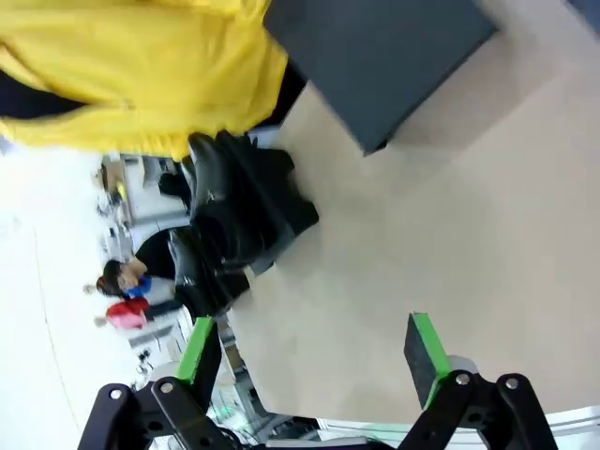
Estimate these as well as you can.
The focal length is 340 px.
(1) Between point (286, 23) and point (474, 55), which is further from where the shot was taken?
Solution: Point (286, 23)
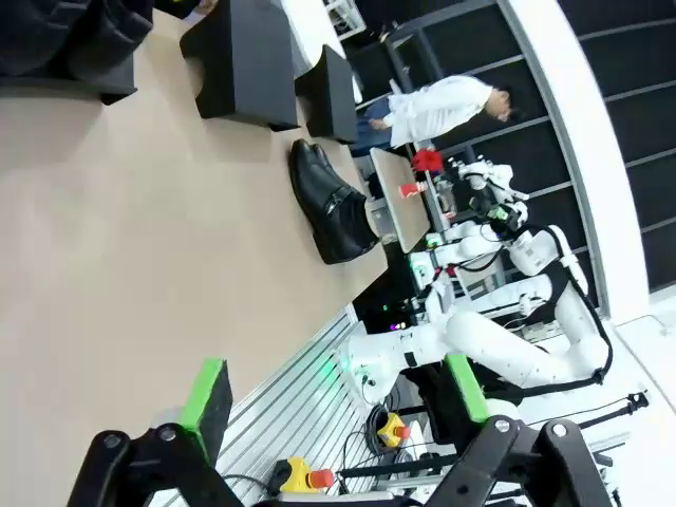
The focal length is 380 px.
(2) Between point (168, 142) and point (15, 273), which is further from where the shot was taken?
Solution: Point (168, 142)
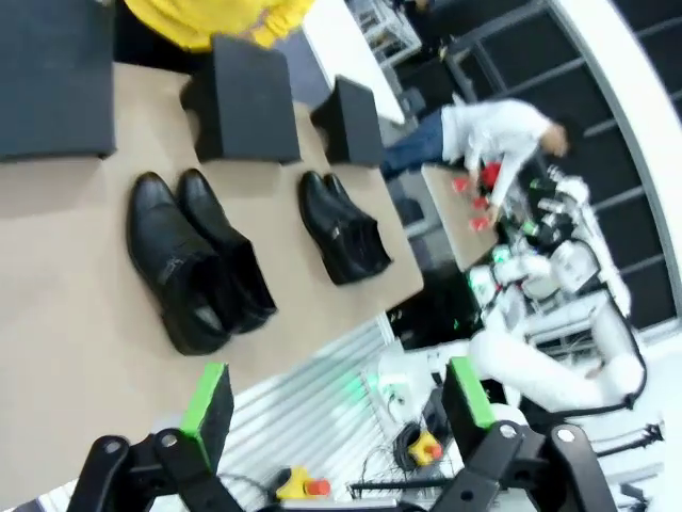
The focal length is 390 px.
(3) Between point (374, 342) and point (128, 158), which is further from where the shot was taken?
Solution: Point (374, 342)
